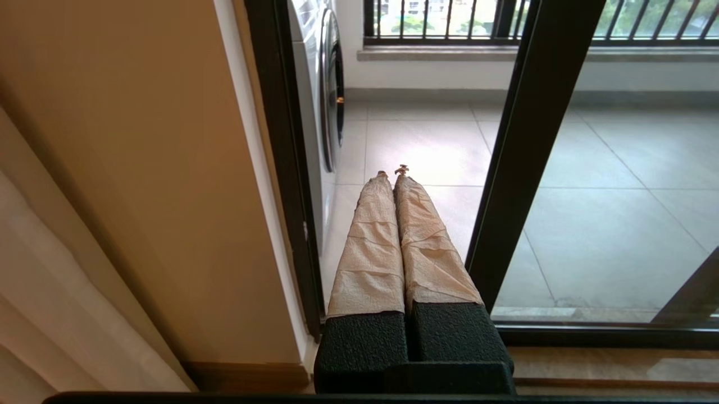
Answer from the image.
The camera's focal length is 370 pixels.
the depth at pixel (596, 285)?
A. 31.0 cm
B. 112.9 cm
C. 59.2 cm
B.
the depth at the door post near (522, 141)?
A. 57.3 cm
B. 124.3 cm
A.
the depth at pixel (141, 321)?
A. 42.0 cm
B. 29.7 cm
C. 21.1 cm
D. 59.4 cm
D.
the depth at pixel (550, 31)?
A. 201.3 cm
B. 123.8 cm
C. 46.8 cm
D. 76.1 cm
C.
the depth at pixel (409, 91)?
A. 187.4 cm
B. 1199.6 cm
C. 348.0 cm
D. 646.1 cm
A.
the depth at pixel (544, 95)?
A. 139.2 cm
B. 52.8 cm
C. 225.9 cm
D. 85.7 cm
B.
